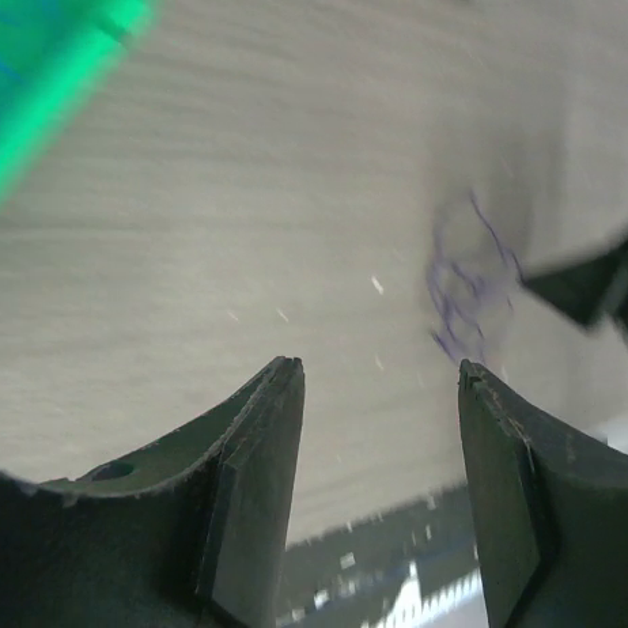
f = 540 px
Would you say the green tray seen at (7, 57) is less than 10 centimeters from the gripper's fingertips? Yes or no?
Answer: no
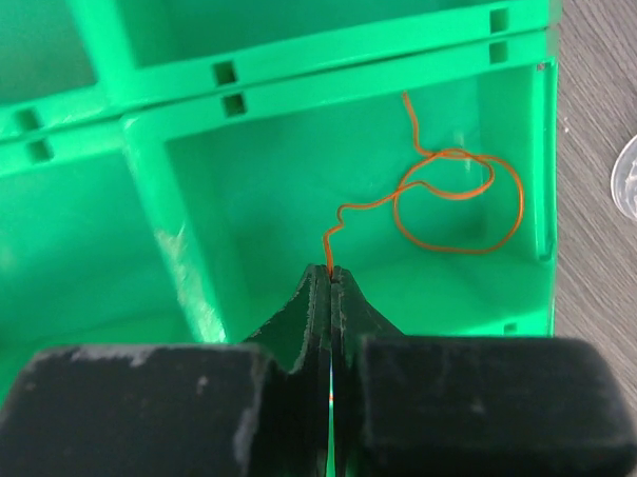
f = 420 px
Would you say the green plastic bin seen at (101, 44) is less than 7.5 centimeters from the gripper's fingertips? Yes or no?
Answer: no
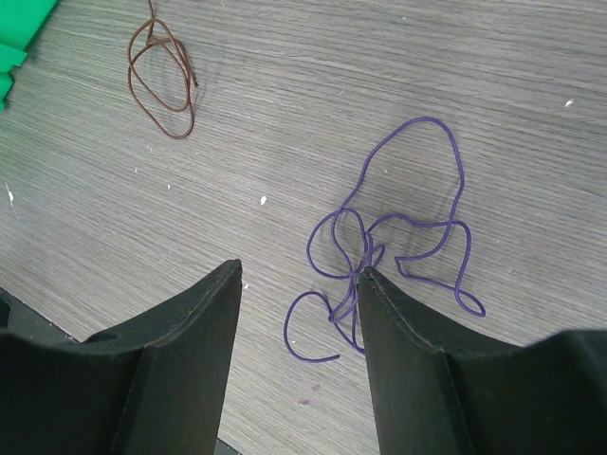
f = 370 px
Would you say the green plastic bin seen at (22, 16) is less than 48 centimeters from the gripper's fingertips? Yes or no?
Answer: yes
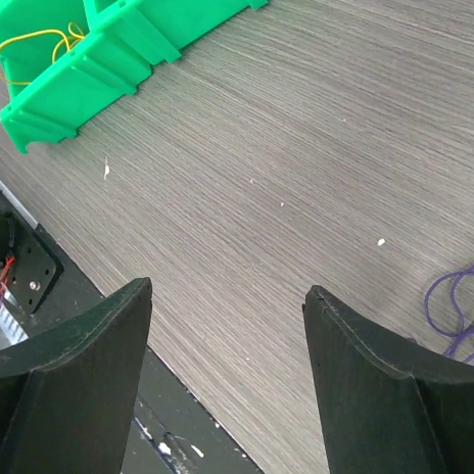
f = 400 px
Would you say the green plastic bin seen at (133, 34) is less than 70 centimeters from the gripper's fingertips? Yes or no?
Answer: yes
